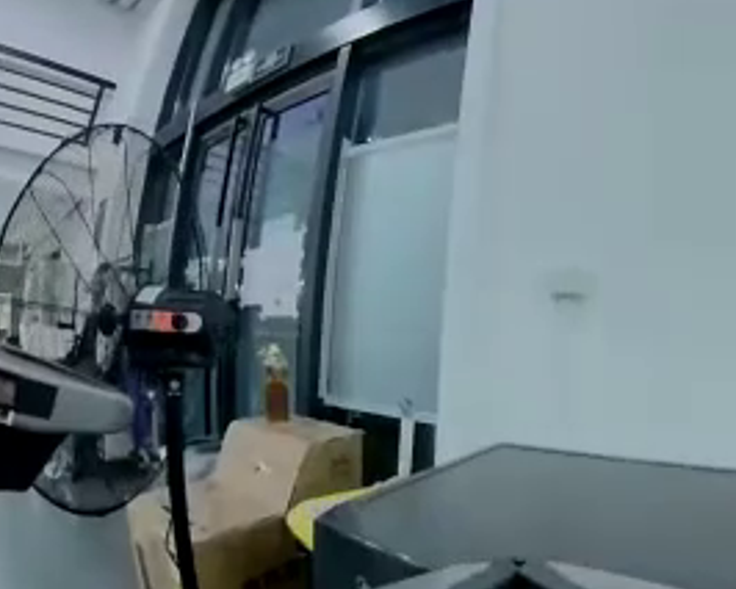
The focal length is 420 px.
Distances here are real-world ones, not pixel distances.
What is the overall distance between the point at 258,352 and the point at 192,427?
924 mm

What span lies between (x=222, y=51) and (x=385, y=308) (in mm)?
3039

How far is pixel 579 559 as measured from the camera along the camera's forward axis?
29.2 cm

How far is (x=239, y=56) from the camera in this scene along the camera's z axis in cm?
343.4

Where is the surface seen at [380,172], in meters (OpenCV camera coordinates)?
(0.043, -0.565, 1.999)

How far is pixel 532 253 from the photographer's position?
1.063 meters

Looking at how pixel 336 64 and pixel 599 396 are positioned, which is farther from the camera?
pixel 336 64

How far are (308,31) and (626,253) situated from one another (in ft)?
8.928

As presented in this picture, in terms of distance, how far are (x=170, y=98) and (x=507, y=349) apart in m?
4.295

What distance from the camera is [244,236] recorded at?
2684 mm

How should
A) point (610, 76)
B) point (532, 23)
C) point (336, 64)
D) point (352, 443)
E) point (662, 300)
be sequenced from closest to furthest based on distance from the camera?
point (662, 300) < point (610, 76) < point (532, 23) < point (352, 443) < point (336, 64)

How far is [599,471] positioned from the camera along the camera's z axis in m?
0.560

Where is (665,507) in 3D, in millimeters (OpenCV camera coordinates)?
(350, 261, 377)

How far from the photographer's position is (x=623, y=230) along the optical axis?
2.946 feet

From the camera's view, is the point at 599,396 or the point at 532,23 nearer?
the point at 599,396

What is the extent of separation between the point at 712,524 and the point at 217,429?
273.8 centimetres

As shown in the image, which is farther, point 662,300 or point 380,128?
point 380,128

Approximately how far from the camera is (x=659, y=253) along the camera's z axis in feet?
2.716

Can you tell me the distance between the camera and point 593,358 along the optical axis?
0.903 meters

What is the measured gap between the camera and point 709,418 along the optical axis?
68.5 cm

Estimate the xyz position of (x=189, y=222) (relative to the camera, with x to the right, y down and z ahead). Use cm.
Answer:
(-136.0, -55.1, 333.6)

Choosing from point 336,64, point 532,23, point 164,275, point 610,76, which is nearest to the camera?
point 610,76

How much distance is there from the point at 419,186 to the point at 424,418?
98.2 cm
